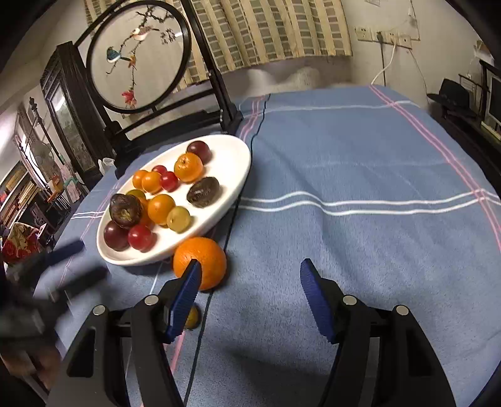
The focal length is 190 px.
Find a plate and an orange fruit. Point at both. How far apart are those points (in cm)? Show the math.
Plate: pixel (228, 164), depth ≈ 26.7 cm
Orange fruit: pixel (202, 249), depth ≈ 14.4 cm
Gap in the image plane ≈ 9.7 cm
Depth gap = 26.7 - 14.4 = 12.3 cm
Distance = sqrt(gap in the image plane^2 + depth gap^2) = sqrt(9.7^2 + 12.3^2) = 15.7 cm
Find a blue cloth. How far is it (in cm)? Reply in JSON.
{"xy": [357, 184], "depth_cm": 19.2}
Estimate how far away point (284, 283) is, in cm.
14.5
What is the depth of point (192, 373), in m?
0.11
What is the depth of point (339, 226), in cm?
16.4
